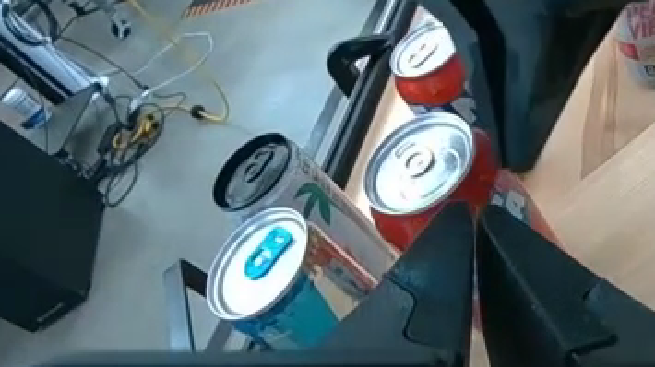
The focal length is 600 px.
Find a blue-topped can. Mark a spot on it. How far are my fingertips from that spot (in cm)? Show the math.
Where the fingertips would meet: at (474, 228), depth: about 11.0 cm
Blue-topped can: at (288, 284), depth: about 23.2 cm
Ahead = object depth - fingertip depth = 23.2 - 11.0 = 12.2 cm
Right of the fingertips: about -6.1 cm
Down from the fingertips: about 4.4 cm
Total distance = sqrt(ahead^2 + right^2 + down^2) = sqrt(12.2^2 + (-6.1)^2 + 4.4^2) = 14.3 cm
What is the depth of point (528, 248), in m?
0.085
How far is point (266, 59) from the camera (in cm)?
269.4
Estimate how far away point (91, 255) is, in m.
2.289
